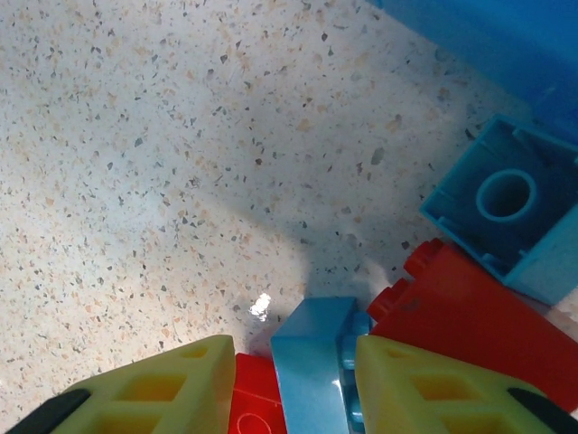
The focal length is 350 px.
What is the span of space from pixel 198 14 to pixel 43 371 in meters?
0.193

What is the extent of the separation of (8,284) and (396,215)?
0.201 m

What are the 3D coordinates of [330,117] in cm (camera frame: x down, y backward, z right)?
(-3.3, -11.5, 1.3)

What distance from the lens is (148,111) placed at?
0.456 ft

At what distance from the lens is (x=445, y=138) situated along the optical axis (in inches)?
4.09

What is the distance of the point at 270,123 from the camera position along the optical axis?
0.122 metres

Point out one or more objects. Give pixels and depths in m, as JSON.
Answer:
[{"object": "small red brick", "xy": [257, 402], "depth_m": 0.113}]

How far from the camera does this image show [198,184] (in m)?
0.136

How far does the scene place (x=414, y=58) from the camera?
0.104 metres

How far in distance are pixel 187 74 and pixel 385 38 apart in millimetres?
71

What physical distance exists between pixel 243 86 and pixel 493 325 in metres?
0.104

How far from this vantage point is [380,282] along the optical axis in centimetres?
11.7

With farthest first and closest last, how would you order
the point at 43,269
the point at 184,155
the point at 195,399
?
the point at 43,269 > the point at 184,155 > the point at 195,399

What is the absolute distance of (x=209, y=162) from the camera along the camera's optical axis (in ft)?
0.435

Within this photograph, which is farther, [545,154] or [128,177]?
[128,177]

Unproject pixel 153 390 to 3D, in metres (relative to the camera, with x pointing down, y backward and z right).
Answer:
(0.034, -0.071, -0.028)

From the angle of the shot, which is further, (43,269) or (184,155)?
(43,269)

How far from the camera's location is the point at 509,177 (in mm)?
86
